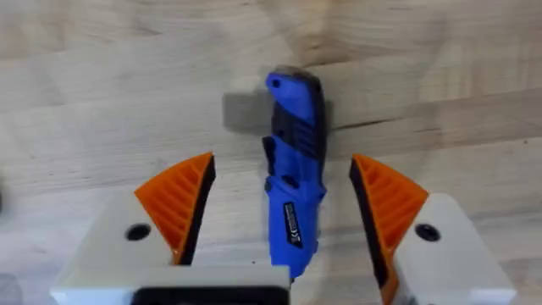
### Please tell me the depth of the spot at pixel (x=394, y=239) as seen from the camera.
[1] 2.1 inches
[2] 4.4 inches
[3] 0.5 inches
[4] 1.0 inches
2

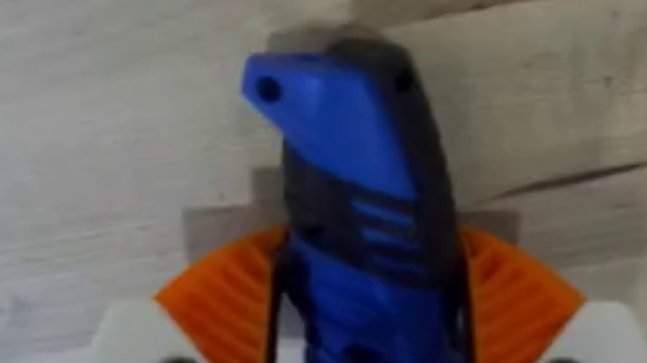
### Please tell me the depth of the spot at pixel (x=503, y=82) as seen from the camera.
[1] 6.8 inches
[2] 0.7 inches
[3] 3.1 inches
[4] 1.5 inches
1

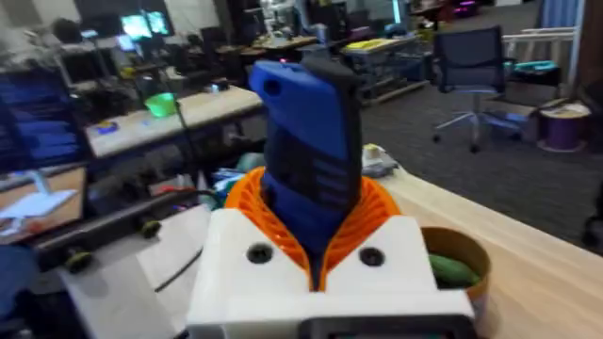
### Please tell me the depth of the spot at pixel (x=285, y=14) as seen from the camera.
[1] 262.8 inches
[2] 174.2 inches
2

